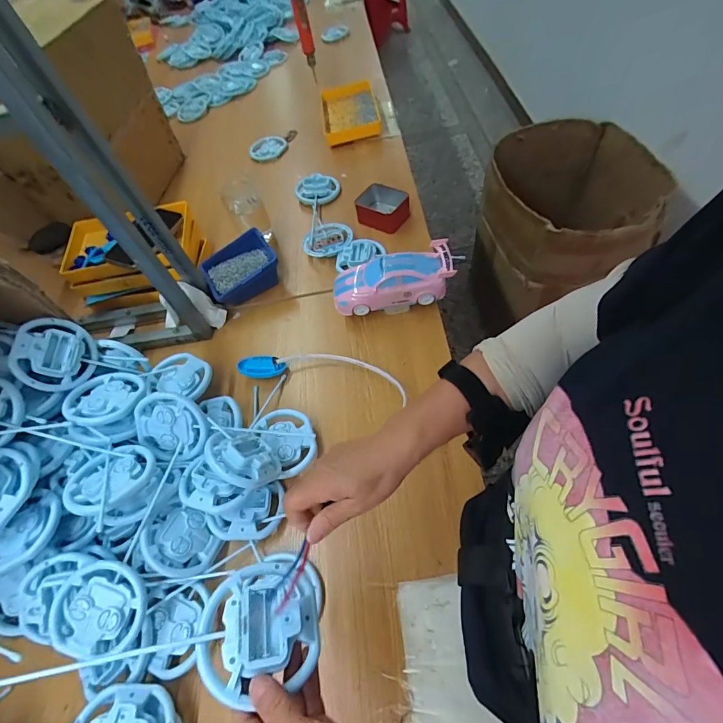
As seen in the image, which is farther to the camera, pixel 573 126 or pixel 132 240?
pixel 573 126

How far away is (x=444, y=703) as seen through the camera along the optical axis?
42.0 cm

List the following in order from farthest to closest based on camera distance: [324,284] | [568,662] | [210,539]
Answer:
[324,284]
[210,539]
[568,662]

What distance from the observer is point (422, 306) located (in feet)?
2.236

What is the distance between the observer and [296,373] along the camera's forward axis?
2.285 feet

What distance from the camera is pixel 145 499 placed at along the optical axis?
1.677 feet

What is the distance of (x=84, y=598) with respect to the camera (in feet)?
1.497

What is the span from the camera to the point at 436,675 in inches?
17.07

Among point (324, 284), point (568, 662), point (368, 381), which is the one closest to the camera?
point (568, 662)

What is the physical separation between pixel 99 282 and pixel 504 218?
93.7cm

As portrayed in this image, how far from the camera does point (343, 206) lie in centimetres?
87.9

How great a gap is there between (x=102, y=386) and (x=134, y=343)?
0.172m

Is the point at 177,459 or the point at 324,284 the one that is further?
the point at 324,284

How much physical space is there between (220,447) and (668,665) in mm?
474

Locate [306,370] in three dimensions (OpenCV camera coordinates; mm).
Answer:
(-97, 15, 697)

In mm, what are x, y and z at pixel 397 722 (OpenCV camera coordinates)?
(38, 380, 421)

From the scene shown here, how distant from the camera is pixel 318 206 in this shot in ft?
2.853

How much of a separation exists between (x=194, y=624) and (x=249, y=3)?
1.544 metres

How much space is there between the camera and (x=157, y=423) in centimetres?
55.1

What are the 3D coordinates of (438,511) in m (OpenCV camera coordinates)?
(0.102, 0.198, 0.527)

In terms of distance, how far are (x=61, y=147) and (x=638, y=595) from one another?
636 mm

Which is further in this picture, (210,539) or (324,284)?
(324,284)

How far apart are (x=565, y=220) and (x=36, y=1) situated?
1.407m
